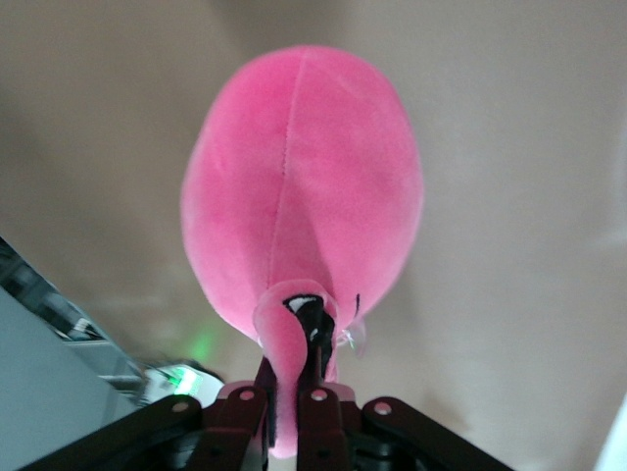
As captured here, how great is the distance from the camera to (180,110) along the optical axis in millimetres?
526

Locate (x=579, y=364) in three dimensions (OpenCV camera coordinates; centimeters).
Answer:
(53.4, 25.3, 76.3)

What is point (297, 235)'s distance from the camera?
0.581 ft

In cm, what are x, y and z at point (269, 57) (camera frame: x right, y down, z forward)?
(-2.6, -10.2, 21.2)

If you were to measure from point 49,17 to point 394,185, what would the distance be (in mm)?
524

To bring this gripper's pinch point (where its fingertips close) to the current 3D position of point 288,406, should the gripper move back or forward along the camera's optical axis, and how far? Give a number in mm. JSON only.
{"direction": "back", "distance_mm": 33}

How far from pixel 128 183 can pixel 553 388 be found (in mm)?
955

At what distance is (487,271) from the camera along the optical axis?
64.1 cm

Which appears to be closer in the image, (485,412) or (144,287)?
(144,287)

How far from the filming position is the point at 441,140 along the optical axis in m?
0.502

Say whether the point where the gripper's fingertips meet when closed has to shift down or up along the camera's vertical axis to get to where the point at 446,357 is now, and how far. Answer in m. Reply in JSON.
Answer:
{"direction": "down", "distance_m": 0.192}

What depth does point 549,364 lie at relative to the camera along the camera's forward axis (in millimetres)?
779

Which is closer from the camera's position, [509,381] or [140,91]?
[140,91]

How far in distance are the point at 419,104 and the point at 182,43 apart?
11.98 inches

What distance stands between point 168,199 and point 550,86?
1.863ft

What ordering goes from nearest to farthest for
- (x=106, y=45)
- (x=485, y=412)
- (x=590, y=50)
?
(x=590, y=50) → (x=106, y=45) → (x=485, y=412)

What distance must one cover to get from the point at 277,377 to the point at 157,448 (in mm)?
43

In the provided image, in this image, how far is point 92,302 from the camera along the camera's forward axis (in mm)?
884

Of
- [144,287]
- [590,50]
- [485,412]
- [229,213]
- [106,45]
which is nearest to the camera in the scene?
[229,213]

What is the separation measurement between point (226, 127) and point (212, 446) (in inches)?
6.15

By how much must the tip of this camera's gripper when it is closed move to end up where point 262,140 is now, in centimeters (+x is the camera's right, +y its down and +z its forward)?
(-1.7, -11.2, 2.7)

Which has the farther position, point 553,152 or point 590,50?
point 553,152

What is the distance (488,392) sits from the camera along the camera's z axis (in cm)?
88.0

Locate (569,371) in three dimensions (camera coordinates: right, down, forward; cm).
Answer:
(52.7, 27.4, 78.2)

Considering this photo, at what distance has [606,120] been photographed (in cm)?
45.5

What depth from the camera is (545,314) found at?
68.8 centimetres

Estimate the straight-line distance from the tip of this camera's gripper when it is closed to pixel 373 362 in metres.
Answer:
0.753
